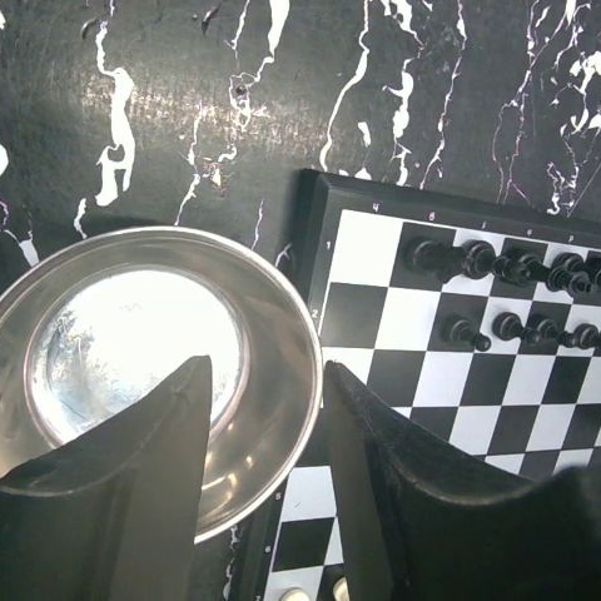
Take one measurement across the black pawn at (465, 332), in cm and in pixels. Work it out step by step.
True size: about 2.3 cm
Edges: (444, 327), (489, 339)
Apparent size = sqrt((489 - 444)^2 + (339 - 327)^2) = 47 px
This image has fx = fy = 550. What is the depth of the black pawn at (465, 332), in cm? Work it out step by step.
Depth = focal length * true size / apparent size = 550 * 2.3 / 47 = 26.9 cm
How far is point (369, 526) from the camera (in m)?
0.080
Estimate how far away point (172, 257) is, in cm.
21.5
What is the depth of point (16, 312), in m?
0.190
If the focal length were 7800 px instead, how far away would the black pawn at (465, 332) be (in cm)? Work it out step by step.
Depth = focal length * true size / apparent size = 7800 * 2.3 / 47 = 381.7 cm
